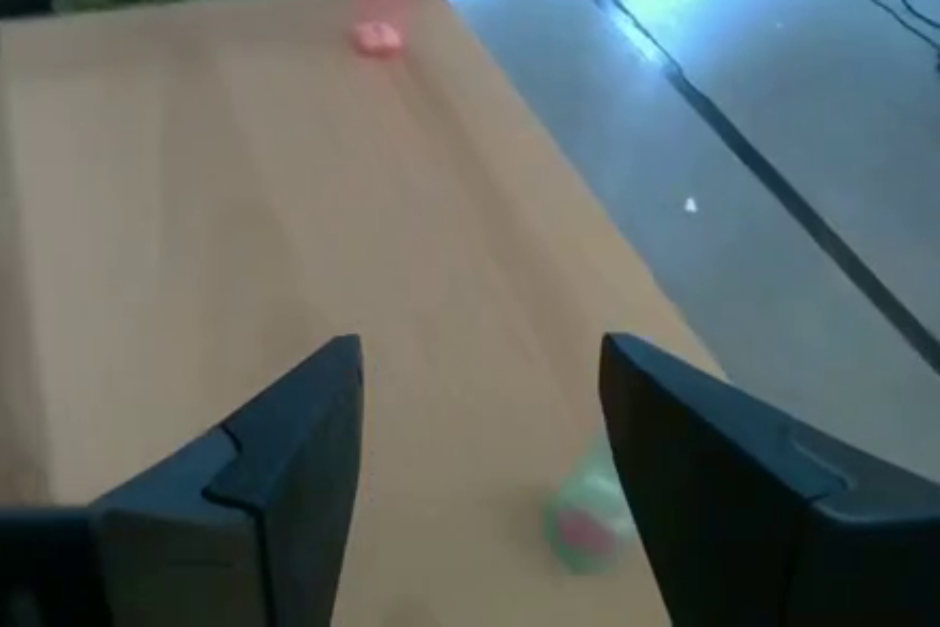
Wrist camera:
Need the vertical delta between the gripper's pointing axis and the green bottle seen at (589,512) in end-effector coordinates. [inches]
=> down by 3.0
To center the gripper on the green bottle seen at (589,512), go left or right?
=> right
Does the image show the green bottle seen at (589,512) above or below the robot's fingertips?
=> below
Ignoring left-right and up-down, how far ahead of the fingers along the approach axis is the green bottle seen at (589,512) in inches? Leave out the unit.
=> 2.0
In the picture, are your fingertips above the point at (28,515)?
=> yes
